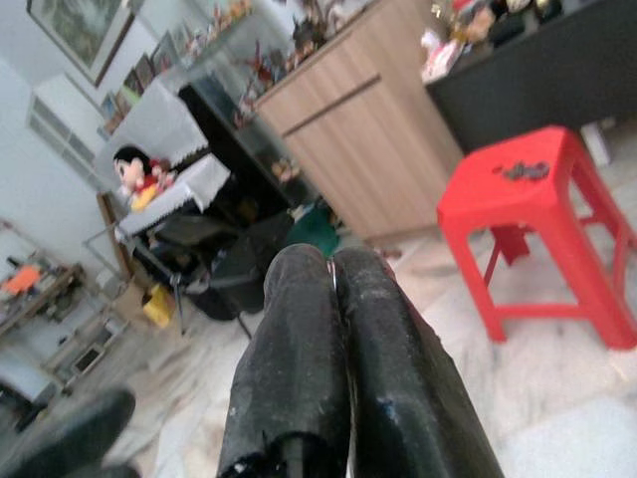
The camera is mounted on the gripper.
Between point (x=605, y=221) and point (x=321, y=315), the one that comes first in depth is point (x=321, y=315).
The estimated depth of point (x=551, y=217) from the camera is 77.9 centimeters.
Looking through the camera, point (x=560, y=256) is about 81.4 centimeters away.
The distance from the camera to point (x=391, y=31) comes out to 129.0 centimeters.
The direct distance between point (x=551, y=217) and point (x=560, y=256) works out to 9.4 centimeters.
Judging by eye, point (x=393, y=32) is 129.7 centimeters from the camera.
In camera coordinates, point (x=401, y=38) has a depth of 132.0 centimeters.
